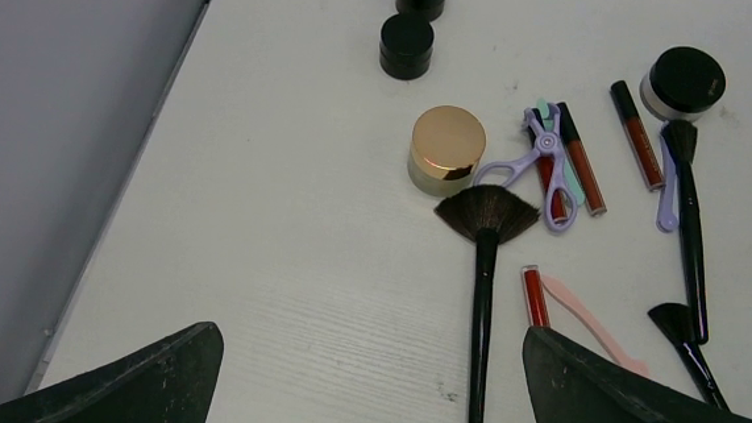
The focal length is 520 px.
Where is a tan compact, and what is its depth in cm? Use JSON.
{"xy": [447, 139], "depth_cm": 37.9}
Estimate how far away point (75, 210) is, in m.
0.398
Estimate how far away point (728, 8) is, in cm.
48.8
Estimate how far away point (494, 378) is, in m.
0.373
